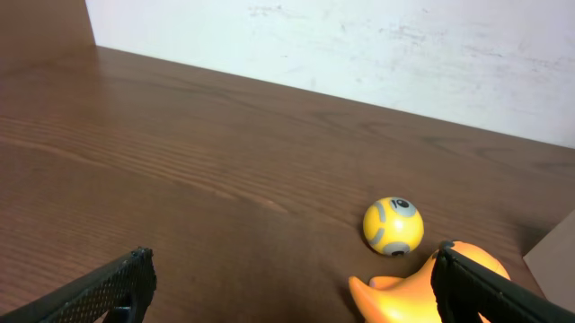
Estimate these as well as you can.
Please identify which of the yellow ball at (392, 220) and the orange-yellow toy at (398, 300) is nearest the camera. orange-yellow toy
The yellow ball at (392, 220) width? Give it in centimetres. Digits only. 6
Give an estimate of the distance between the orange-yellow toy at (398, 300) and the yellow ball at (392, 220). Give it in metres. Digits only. 0.08
